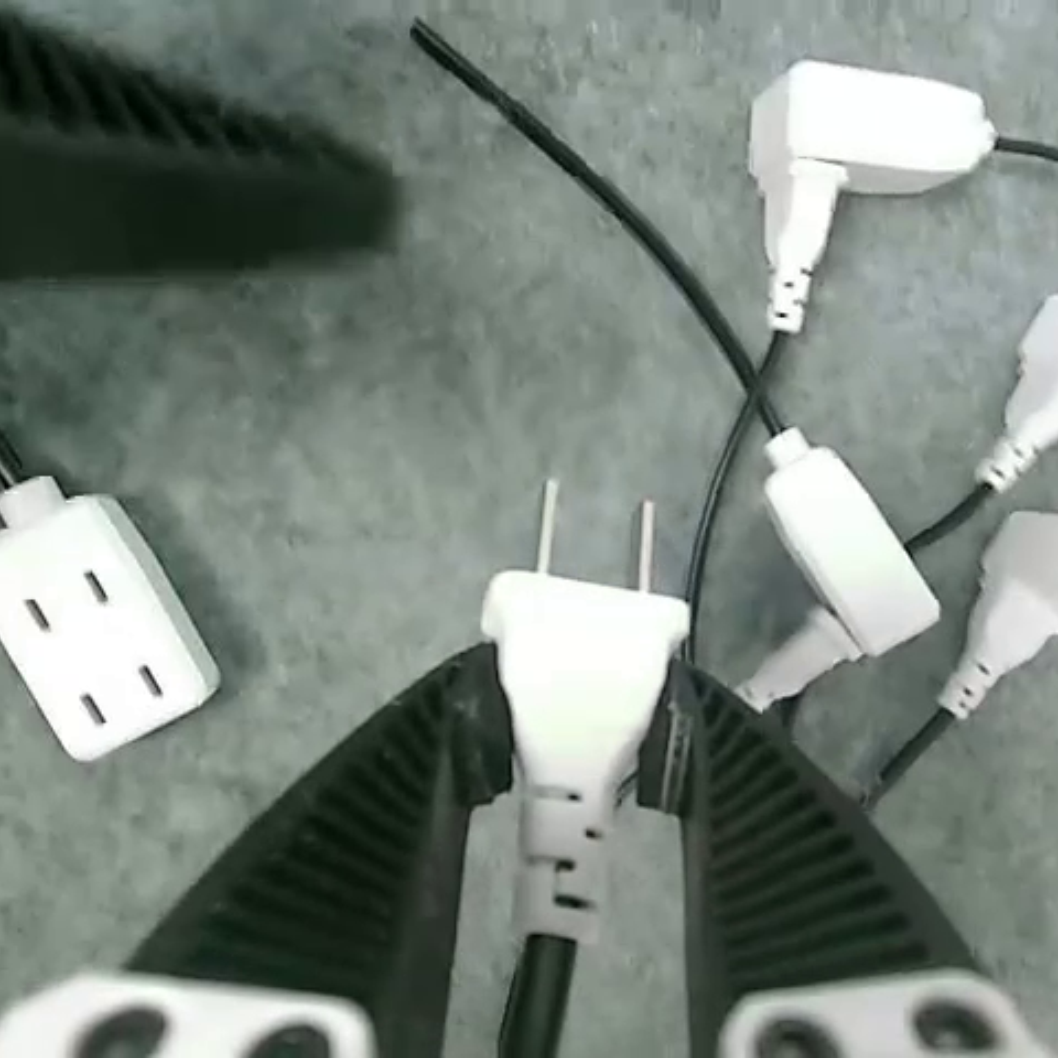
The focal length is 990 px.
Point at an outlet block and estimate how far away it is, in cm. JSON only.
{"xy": [91, 624], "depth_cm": 20.3}
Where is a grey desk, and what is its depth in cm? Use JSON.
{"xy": [316, 397], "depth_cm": 22.8}
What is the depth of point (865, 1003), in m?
0.077
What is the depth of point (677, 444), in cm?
25.0
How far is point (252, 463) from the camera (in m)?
0.226
